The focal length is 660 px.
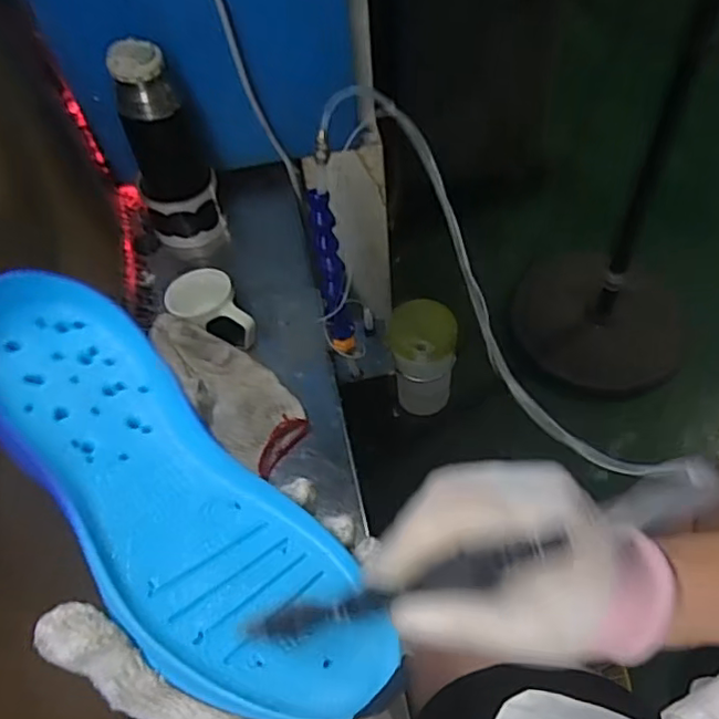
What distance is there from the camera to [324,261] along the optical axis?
631 millimetres

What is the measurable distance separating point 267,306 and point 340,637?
0.463 m

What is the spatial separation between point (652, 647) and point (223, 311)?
1.608 feet

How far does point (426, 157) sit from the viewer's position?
2.072 ft

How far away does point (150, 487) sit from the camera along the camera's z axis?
31.1 centimetres

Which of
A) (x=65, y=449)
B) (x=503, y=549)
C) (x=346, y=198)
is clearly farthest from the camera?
(x=346, y=198)

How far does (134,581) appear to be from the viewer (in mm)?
285

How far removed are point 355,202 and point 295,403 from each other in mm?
392

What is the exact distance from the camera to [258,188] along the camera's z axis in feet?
2.703

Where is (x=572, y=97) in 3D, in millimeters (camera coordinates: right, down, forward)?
(496, -579, 1604)

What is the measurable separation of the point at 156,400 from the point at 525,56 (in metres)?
1.399

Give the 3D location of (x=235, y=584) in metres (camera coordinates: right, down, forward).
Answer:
(-0.057, 0.105, 0.296)

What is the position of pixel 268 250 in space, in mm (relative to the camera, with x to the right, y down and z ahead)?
(-104, -120, 833)

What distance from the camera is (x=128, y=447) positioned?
31.9 centimetres

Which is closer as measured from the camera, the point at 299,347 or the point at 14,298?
the point at 14,298

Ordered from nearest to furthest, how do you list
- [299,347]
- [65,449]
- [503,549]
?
[503,549], [65,449], [299,347]

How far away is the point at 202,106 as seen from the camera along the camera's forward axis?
77.0 centimetres

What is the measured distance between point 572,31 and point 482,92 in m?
0.216

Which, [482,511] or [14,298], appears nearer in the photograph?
[482,511]

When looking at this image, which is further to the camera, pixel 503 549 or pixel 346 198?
pixel 346 198

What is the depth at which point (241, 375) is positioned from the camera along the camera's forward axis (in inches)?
25.37

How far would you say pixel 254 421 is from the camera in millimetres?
613

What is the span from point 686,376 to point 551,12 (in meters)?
0.923
